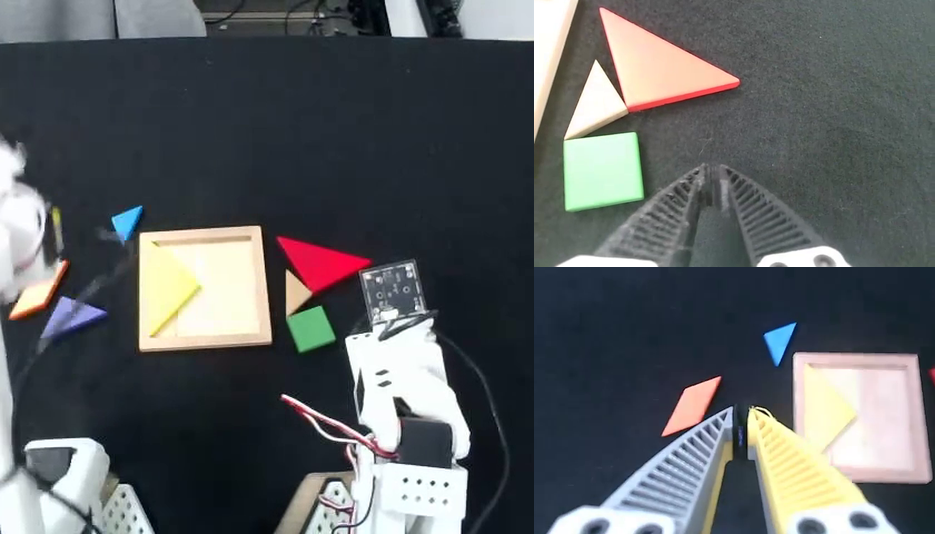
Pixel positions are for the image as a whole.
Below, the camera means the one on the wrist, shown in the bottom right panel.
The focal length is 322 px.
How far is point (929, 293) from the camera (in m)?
0.336
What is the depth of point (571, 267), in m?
0.345
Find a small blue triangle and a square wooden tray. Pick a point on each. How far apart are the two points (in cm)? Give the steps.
Small blue triangle: pixel (779, 341), depth ≈ 32.4 cm
Square wooden tray: pixel (857, 360), depth ≈ 31.8 cm
Difference in the image plane ≈ 7.8 cm
Depth difference = 32.4 - 31.8 = 0.6 cm
Distance = √(difference in the image plane² + depth difference²) = √(7.8² + 0.6²) = 7.8 cm
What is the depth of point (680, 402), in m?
0.315
